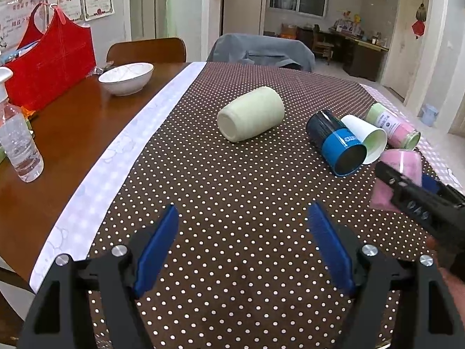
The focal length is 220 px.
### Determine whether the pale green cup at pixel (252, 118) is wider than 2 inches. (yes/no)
yes

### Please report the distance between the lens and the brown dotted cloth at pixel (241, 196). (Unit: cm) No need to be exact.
It's about 28 centimetres away.

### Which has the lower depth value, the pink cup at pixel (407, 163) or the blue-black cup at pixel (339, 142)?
Looks like the pink cup.

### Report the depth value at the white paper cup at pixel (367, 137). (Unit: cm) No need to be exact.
I'd estimate 35 centimetres.

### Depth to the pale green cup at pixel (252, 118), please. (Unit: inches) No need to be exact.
It's 14 inches away.

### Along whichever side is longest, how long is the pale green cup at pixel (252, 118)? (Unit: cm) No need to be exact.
13 centimetres end to end.

